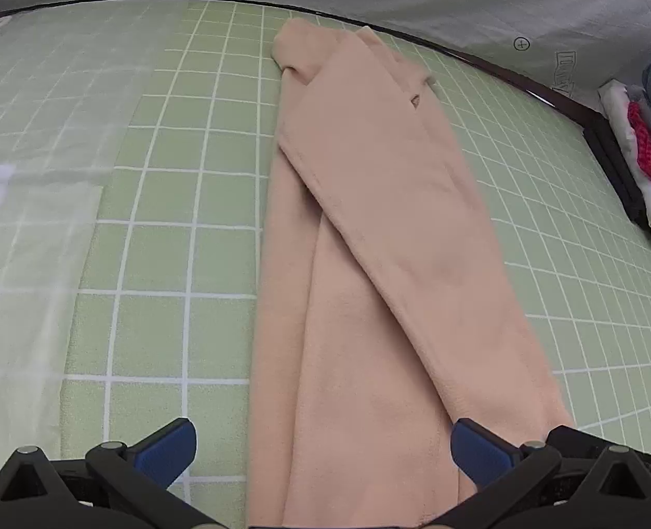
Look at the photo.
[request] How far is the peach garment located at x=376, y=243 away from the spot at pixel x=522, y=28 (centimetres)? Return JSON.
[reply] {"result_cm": 54.3}
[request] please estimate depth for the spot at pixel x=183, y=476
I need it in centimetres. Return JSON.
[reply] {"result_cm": 14.3}
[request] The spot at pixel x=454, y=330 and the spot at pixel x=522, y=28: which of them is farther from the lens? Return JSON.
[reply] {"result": "spot at pixel x=522, y=28"}
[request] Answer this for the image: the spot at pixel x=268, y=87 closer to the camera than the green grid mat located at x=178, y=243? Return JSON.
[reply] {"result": false}
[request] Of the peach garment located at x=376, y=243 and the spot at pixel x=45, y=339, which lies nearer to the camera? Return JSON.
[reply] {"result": "spot at pixel x=45, y=339"}
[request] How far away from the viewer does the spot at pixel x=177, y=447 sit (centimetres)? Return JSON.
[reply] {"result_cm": 10.6}
